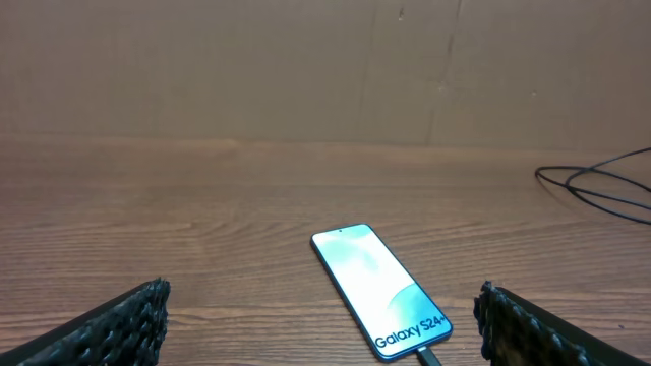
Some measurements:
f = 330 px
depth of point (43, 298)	0.281 m.
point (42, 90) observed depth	0.532 m.
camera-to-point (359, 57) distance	0.561 m.
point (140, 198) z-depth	0.419 m.
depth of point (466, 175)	0.552 m.
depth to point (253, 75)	0.557 m.
